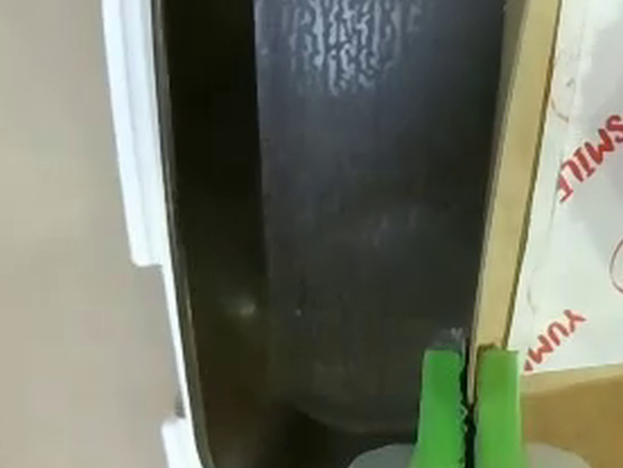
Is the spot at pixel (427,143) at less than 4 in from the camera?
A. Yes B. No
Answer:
B. No
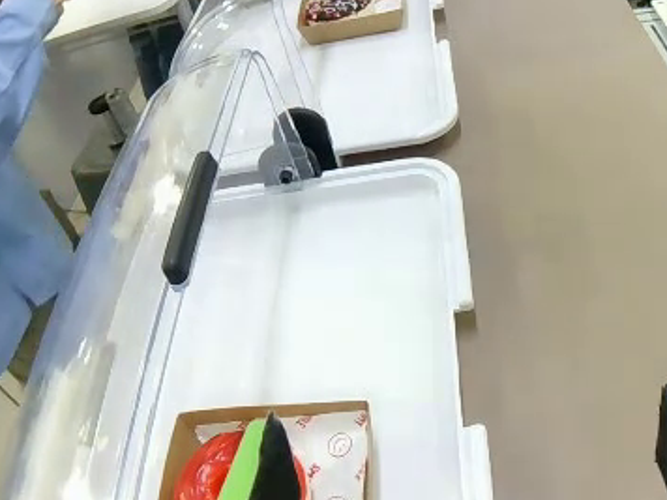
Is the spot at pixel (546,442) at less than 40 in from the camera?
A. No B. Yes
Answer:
B. Yes
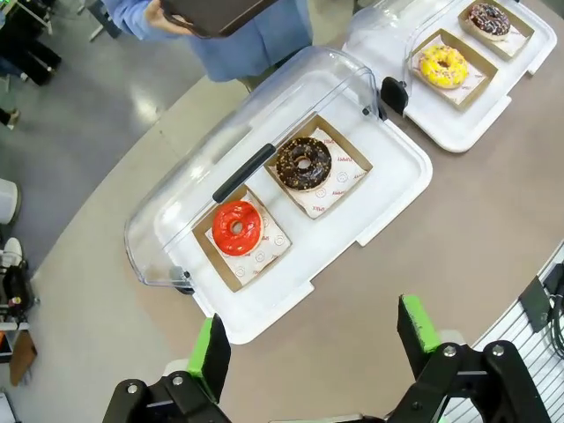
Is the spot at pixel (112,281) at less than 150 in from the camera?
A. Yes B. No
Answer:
A. Yes
